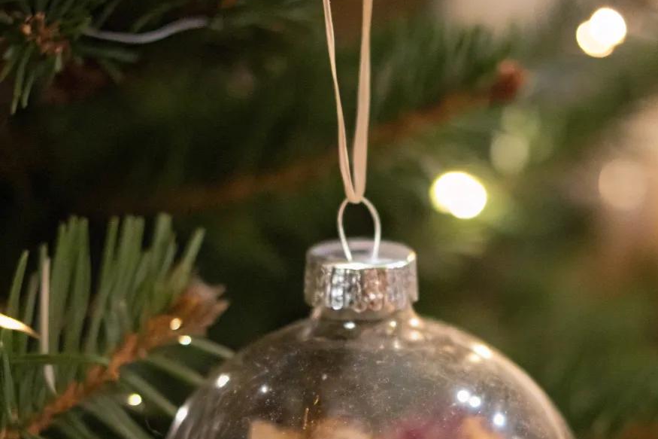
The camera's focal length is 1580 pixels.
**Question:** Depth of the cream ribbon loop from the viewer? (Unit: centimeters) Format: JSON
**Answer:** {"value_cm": 29.2}

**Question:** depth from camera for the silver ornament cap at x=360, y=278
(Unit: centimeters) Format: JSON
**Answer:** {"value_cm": 29.0}

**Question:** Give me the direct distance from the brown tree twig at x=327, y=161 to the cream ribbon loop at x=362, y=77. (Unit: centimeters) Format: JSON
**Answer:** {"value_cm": 7.6}

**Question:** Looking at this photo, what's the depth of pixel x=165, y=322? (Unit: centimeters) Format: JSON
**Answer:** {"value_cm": 29.0}

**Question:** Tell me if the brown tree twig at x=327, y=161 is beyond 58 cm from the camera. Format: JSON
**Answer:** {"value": false}

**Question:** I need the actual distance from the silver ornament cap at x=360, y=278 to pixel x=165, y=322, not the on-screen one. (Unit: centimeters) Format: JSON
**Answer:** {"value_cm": 3.7}

